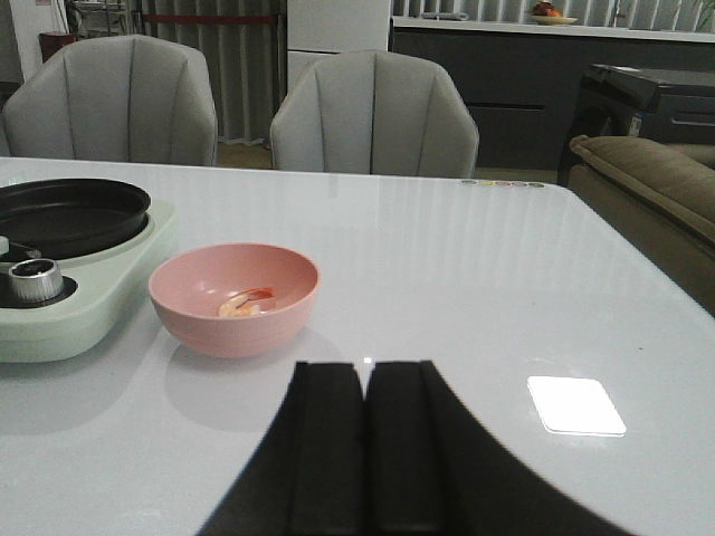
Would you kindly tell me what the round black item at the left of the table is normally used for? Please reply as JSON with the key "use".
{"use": "cooking food"}

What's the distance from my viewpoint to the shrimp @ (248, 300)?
18.9 inches

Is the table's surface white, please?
Yes, it's white.

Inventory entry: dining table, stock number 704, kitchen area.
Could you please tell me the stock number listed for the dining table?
The dining table's stock number is 704.

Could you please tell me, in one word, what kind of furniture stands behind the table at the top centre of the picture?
Chair

